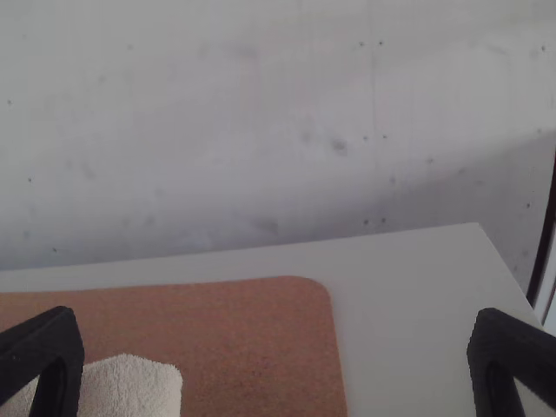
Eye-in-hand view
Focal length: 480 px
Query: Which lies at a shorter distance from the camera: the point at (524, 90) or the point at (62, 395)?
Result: the point at (62, 395)
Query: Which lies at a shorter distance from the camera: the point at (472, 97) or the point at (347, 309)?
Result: the point at (347, 309)
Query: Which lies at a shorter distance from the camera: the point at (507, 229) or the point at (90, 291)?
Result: the point at (90, 291)
